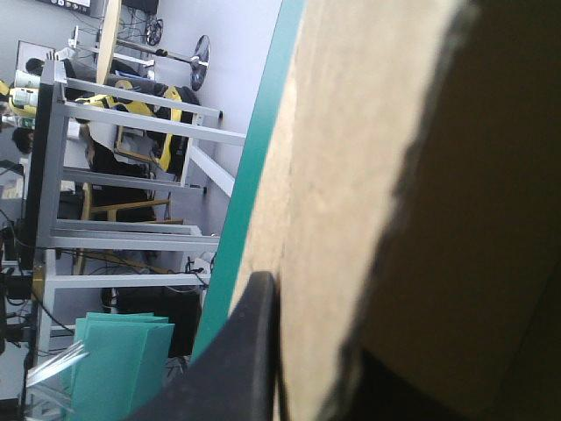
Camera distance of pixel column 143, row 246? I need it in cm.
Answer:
Maybe 211.8 cm.
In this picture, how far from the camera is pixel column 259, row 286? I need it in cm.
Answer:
Looks like 10.5 cm.
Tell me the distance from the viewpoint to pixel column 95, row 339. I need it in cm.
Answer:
Maybe 162.4 cm.
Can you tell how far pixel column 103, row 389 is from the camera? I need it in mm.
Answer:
Close to 1648 mm.
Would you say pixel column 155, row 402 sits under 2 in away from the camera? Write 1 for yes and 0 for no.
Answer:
0
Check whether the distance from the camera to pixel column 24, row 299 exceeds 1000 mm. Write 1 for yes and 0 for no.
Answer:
1
